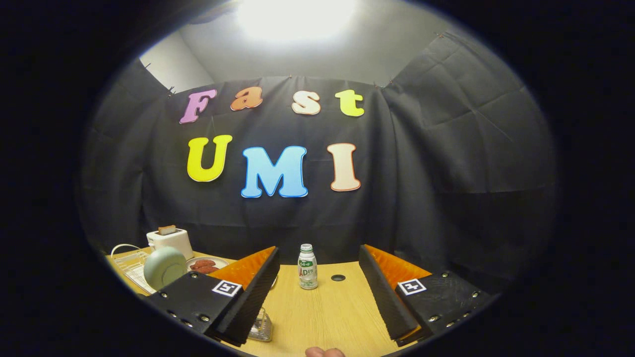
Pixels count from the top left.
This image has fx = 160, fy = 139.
What's the distance to the small white bottle at 307,266 from the camera position?
(1) 79.8 centimeters
(2) 23.9 centimeters
(3) 43.6 centimeters
(4) 13.0 centimeters
3
I'm trying to figure out if the spot at pixel 433,257 or the spot at pixel 382,152 is closer to the camera. Which?
(1) the spot at pixel 382,152
(2) the spot at pixel 433,257
2
Depth reading at the spot at pixel 319,230?
(1) 42.1 centimeters
(2) 79.1 centimeters
2
